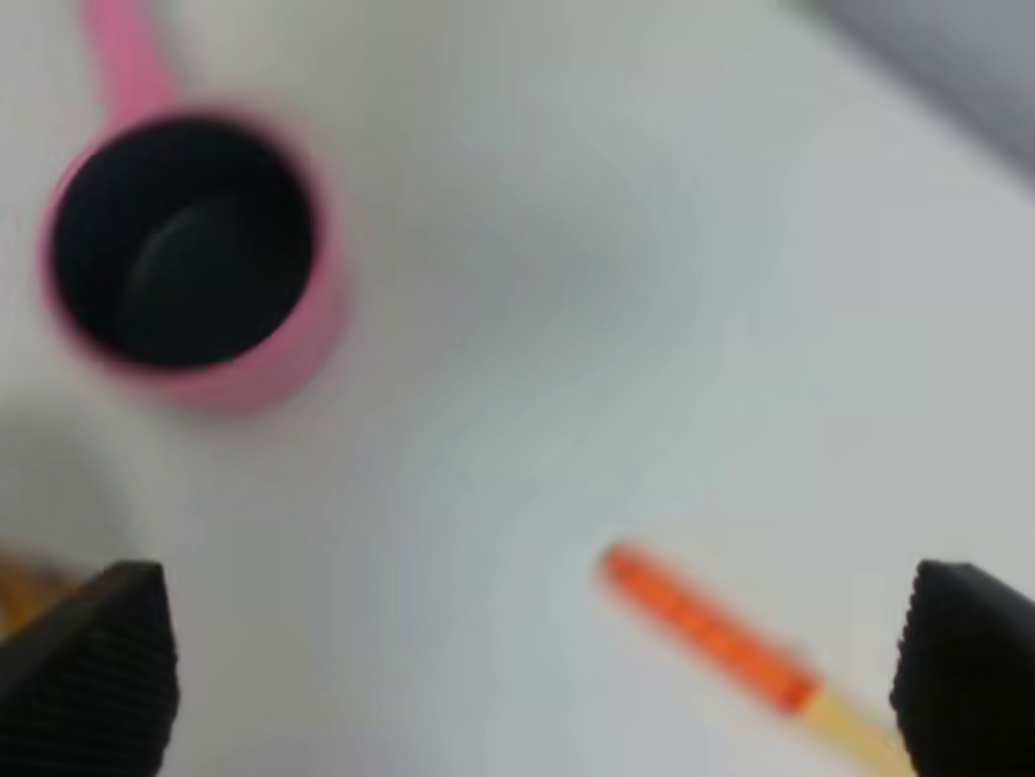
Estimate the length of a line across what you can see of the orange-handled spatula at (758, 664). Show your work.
True size: about 1.8 cm
Edge pixels: (743, 687), (774, 642)
Size in the image = sqrt((774 - 743)^2 + (687 - 642)^2) = 55 px
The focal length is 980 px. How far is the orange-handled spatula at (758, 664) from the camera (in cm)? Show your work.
Distance = focal length * true size / size in the image = 980 * 1.8 / 55 = 32.1 cm
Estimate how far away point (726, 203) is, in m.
0.359
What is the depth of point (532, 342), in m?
0.346
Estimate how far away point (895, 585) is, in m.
0.327
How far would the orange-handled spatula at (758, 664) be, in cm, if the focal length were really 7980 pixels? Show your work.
Distance = focal length * true size / size in the image = 7980 * 1.8 / 55 = 261.2 cm
